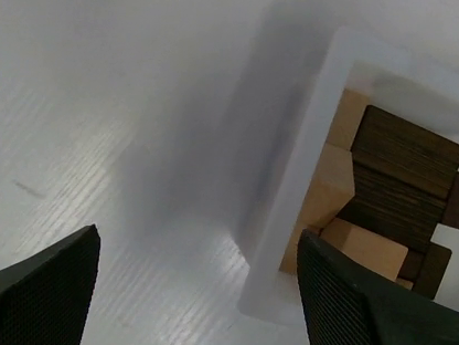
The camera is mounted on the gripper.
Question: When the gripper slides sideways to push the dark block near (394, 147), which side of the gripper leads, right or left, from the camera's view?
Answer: Right.

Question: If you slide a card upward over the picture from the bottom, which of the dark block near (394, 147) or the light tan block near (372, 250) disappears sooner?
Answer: The light tan block.

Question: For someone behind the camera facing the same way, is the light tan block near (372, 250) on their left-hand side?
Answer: No.

